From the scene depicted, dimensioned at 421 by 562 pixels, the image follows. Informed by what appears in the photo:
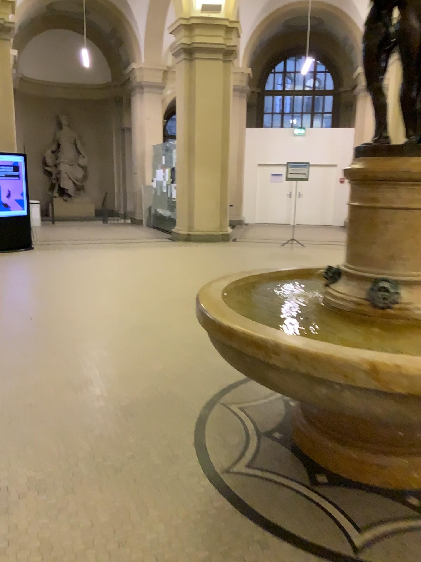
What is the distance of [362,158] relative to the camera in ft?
7.24

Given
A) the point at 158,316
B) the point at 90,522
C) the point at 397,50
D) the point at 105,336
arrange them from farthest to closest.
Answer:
the point at 158,316, the point at 105,336, the point at 397,50, the point at 90,522

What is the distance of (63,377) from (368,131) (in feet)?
8.22

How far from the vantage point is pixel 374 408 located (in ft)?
5.24

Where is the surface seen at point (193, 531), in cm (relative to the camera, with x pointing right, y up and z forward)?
(-7, -102, 186)

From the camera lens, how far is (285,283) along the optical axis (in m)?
3.07

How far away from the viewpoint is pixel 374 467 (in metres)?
2.16

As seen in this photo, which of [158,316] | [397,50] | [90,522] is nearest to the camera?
[90,522]

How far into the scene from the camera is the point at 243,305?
8.36 ft

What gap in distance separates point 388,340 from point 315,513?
0.80m

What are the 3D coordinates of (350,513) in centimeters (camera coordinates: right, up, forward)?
(60, -101, 197)

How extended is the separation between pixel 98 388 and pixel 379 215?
208cm

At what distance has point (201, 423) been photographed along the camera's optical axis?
2.38 m

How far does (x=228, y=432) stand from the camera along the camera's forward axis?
2.61 metres

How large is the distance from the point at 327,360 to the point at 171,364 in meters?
2.10

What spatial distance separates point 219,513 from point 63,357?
208 cm

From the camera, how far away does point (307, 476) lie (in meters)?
2.24

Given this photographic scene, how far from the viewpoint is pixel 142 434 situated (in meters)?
2.56

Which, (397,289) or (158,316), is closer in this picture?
(397,289)

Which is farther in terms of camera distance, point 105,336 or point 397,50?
point 105,336

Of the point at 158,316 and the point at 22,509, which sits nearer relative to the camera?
the point at 22,509

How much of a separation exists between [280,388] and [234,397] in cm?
122

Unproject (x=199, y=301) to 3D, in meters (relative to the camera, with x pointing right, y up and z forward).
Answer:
(-0.05, -0.13, 2.32)
